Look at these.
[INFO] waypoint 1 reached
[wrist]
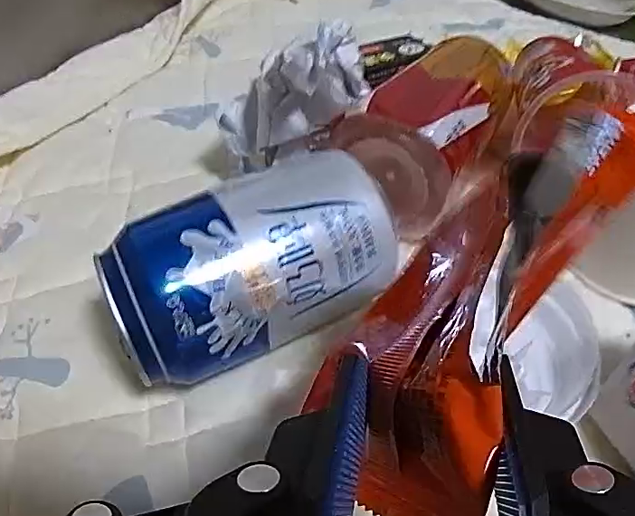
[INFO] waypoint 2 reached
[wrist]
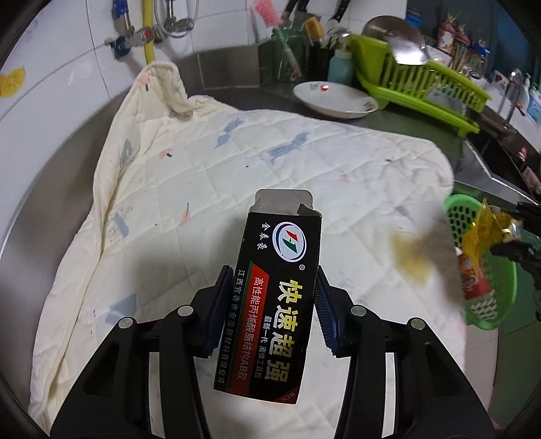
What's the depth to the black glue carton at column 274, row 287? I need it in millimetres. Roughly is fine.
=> 103 mm
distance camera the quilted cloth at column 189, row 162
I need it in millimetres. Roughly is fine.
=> 276 mm
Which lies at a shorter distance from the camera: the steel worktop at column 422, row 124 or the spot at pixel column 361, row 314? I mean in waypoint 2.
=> the spot at pixel column 361, row 314
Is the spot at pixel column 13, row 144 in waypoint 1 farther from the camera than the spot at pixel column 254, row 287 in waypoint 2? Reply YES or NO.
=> YES
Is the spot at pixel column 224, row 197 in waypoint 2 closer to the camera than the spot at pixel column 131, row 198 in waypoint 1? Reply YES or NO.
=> YES
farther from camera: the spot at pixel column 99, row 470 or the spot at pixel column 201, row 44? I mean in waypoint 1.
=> the spot at pixel column 201, row 44
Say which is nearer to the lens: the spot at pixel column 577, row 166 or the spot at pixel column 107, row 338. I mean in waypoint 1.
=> the spot at pixel column 577, row 166
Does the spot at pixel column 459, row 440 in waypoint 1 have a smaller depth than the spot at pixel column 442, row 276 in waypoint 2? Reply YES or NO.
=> YES
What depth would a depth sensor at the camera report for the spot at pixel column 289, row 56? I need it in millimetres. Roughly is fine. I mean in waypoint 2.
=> 453 mm
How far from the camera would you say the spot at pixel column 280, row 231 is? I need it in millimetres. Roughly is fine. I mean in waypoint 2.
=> 119 mm
